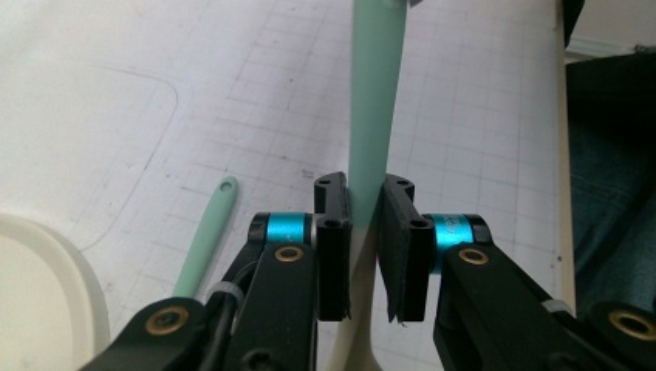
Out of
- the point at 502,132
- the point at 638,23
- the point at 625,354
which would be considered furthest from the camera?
the point at 638,23

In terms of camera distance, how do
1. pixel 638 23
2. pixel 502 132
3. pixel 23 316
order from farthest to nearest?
pixel 638 23
pixel 502 132
pixel 23 316

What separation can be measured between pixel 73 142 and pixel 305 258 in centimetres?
25.4

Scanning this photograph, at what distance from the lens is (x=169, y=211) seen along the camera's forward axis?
216 millimetres

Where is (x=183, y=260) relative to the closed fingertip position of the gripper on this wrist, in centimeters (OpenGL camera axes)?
(-9.8, -4.0, -8.9)

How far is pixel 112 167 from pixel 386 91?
222 millimetres

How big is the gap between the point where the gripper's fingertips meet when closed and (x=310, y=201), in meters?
0.11

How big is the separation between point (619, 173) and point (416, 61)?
208 millimetres

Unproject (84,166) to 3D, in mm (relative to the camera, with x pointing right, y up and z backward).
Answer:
(-170, 12, -232)

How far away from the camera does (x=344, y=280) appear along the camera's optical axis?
7.8 cm

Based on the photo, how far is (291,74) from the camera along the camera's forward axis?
0.861 feet

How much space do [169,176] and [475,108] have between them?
22.3cm

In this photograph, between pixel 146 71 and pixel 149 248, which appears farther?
pixel 146 71

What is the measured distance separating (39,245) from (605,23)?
64.07 inches

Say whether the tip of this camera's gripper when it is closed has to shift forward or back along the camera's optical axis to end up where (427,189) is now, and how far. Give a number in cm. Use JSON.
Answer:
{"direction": "forward", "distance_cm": 10.6}

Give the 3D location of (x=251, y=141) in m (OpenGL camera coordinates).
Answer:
(-0.053, 0.030, -0.237)

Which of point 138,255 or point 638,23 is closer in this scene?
point 138,255

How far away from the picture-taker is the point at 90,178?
228 mm

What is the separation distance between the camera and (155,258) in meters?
0.20

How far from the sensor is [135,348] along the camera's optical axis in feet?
0.16

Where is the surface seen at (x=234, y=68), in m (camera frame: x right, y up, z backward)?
(-0.074, 0.092, -0.267)

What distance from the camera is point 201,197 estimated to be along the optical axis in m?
0.22

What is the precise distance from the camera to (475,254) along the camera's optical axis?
6.7 centimetres

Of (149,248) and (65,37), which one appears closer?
(149,248)

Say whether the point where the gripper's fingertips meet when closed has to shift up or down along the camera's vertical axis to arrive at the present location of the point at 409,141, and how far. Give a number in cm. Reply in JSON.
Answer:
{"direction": "up", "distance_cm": 3.6}

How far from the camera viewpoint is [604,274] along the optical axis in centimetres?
26.9

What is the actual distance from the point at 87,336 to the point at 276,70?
8.32 inches
